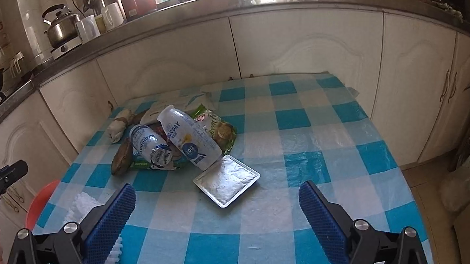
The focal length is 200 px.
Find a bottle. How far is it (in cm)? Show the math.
Pixel: (182, 130)
Edge pixels: (163, 109), (213, 162)
Size in pixels = √((213 - 163)² + (162 - 109)²) = 73 px
Physical size ≈ 9.6 cm
Distance from the camera = focal length × physical size / size in pixels = 200 × 9.6 / 73 = 26.3 cm
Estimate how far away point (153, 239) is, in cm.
20.0
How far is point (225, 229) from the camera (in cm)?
19.7
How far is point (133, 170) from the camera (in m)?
0.305
